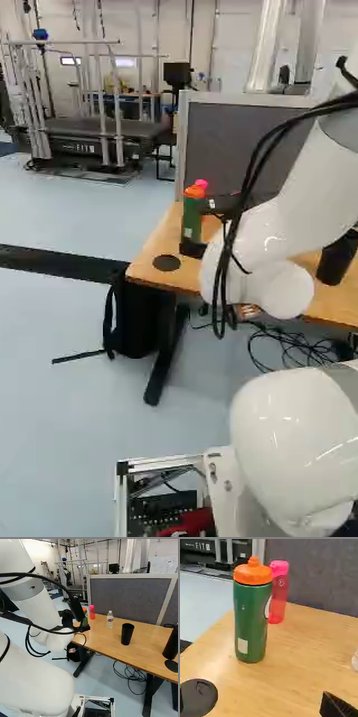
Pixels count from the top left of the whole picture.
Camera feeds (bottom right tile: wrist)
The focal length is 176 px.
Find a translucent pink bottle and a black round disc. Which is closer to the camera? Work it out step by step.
Translucent pink bottle: at (279, 598), depth ≈ 50.6 cm
Black round disc: at (198, 699), depth ≈ 34.5 cm
Comparison: 34.5 < 50.6
Closer: black round disc
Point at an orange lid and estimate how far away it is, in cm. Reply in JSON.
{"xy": [253, 574], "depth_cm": 29.5}
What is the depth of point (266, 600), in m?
0.32
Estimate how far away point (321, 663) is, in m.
0.43
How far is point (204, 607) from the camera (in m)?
2.08
